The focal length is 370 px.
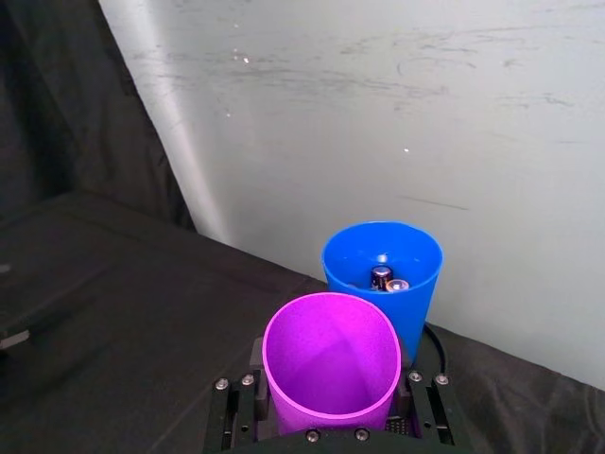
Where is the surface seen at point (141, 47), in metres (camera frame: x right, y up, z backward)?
(-0.371, 0.416, -0.853)

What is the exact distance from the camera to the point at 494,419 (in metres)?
0.287

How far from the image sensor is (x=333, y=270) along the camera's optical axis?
0.215 metres

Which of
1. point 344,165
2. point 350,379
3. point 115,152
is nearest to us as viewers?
point 350,379

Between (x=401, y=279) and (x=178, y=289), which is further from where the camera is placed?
(x=178, y=289)

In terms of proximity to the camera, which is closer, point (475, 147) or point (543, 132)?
point (543, 132)

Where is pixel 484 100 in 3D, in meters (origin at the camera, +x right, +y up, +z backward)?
(0.249, 0.173, -0.504)

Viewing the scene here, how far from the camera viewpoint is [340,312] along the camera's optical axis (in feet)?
0.484

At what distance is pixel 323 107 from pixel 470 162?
0.263 m

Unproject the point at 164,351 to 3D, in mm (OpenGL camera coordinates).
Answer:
(-144, -130, -389)

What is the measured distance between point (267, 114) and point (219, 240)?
1.651 feet

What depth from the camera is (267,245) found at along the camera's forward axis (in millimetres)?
1008

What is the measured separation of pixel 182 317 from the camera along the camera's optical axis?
1.398 feet

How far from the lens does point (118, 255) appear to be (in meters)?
0.543

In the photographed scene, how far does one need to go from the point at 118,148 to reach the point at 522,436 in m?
0.864

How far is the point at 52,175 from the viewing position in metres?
0.750

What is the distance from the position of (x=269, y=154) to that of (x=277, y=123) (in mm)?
82

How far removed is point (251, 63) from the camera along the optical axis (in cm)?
69.8

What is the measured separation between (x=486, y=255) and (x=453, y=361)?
353mm

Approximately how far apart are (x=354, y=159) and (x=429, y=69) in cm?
20.5

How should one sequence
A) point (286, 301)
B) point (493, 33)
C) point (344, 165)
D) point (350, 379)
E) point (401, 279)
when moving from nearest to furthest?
point (350, 379), point (401, 279), point (286, 301), point (493, 33), point (344, 165)

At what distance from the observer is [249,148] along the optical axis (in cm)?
83.0

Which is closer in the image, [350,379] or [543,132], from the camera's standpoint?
[350,379]
